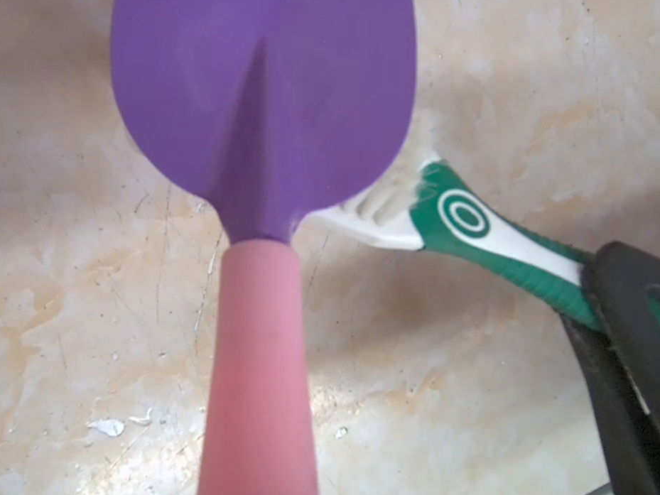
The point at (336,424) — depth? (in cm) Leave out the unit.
27.0

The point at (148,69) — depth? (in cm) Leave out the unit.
11.2

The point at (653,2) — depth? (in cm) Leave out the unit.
35.4

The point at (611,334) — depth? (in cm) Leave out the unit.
16.0

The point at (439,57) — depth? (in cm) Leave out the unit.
28.9

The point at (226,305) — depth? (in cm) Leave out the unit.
9.6

